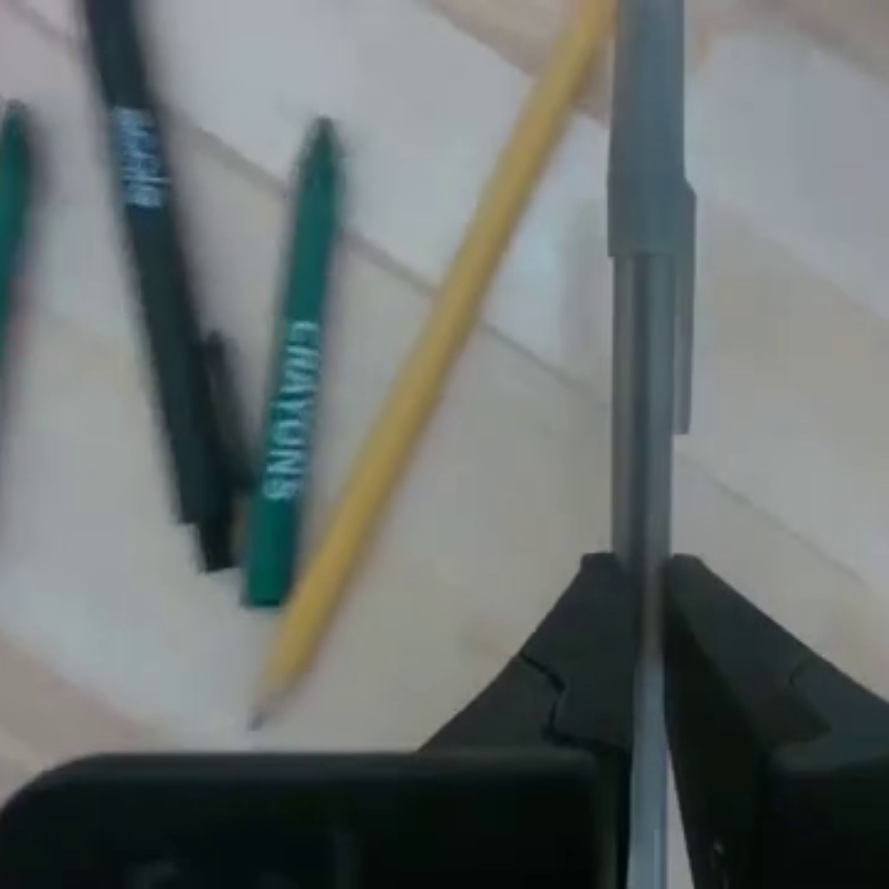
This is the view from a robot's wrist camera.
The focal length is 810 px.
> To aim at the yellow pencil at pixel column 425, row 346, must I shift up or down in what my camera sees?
From the wrist cam's viewpoint, getting the tool on the yellow pencil at pixel column 425, row 346 means going up.
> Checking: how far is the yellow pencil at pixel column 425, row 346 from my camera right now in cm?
In camera coordinates, the yellow pencil at pixel column 425, row 346 has a depth of 14.7 centimetres.
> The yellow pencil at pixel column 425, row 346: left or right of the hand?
Horizontally, the yellow pencil at pixel column 425, row 346 is offset from the gripper to the left.
